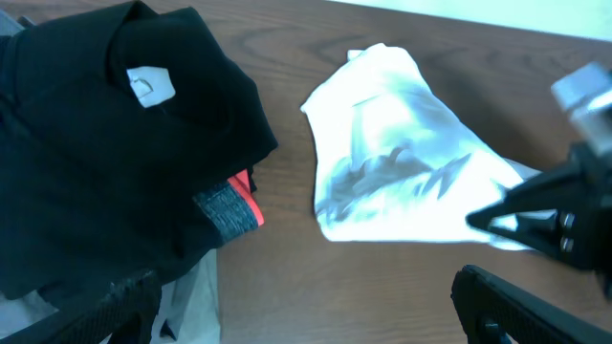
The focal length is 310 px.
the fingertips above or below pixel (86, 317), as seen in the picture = above
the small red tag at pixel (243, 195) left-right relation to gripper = left
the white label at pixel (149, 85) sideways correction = left by 4.8 inches
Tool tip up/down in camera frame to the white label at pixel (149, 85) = up
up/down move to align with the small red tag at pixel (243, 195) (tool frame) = down by 3.0 inches
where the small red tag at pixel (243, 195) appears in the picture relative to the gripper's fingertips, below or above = above
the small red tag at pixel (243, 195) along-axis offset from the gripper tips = 7.2 inches
